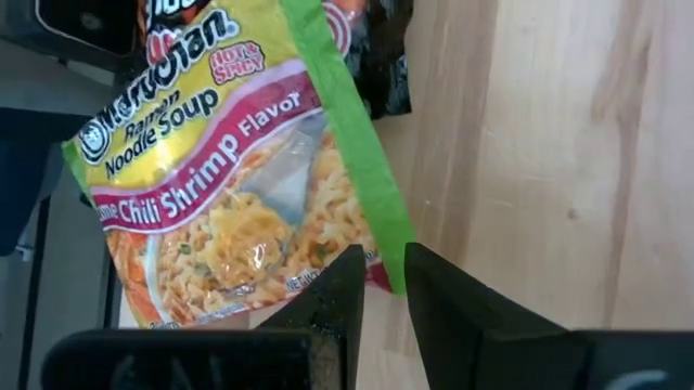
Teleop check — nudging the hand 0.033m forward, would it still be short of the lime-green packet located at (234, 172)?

no

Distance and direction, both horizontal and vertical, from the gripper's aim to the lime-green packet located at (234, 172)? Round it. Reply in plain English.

Move 0.05m left and 0.02m up to align with the lime-green packet located at (234, 172).

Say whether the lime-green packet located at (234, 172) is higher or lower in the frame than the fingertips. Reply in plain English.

In the frame, the lime-green packet located at (234, 172) appears higher than the fingertips.

